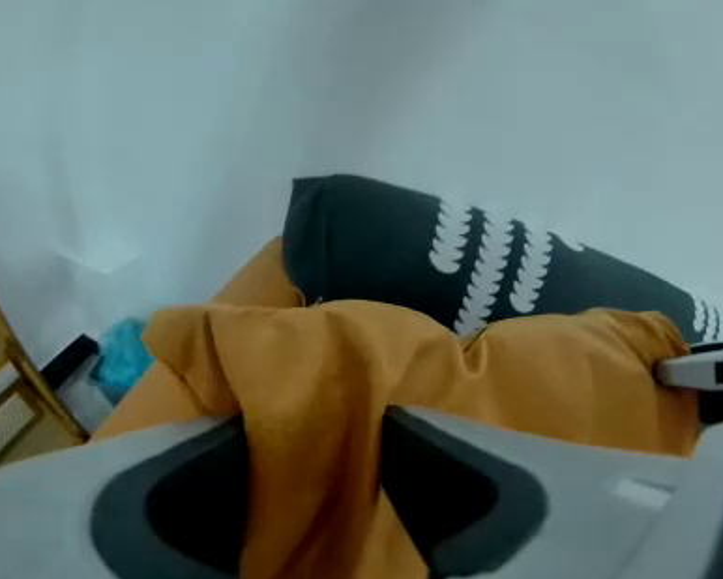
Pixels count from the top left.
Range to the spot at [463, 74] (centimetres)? 31.6 centimetres
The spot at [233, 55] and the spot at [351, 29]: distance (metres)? 0.179 metres
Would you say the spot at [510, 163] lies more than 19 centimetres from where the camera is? yes
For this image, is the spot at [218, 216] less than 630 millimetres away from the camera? yes
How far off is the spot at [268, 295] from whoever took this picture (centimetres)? 33.7 centimetres
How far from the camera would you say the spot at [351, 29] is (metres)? 0.293 metres
